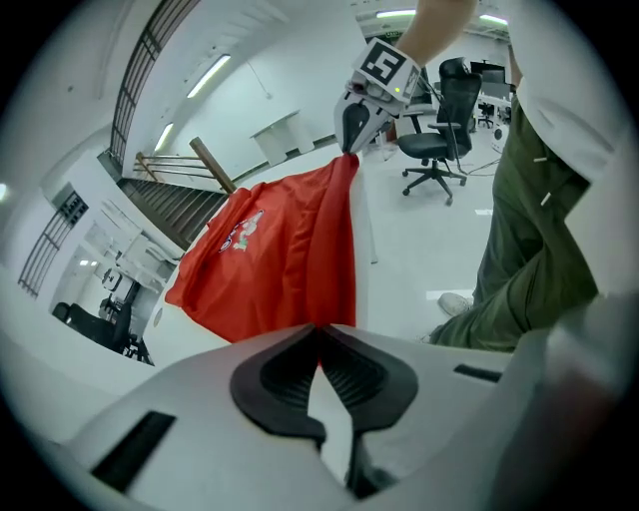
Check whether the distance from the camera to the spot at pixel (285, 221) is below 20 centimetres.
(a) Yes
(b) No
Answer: (b) No
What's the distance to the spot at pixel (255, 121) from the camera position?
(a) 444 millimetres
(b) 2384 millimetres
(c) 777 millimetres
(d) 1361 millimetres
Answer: (b) 2384 millimetres
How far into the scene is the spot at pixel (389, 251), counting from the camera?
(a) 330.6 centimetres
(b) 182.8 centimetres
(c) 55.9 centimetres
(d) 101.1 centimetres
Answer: (d) 101.1 centimetres
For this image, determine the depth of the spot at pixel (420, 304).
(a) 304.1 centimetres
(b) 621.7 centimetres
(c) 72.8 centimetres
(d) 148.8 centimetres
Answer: (c) 72.8 centimetres
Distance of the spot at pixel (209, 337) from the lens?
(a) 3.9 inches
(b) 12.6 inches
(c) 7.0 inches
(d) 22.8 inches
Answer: (c) 7.0 inches
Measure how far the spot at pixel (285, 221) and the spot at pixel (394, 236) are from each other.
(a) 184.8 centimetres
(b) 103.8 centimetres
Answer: (b) 103.8 centimetres
